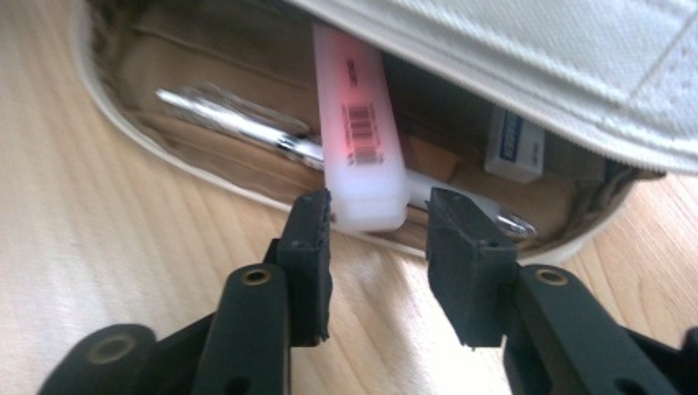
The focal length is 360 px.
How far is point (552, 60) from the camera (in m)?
0.076
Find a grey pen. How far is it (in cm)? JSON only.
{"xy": [206, 106], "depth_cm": 13.7}
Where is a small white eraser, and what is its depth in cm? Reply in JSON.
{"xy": [517, 135], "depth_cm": 13.7}
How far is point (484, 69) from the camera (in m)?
0.082
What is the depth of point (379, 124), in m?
0.099
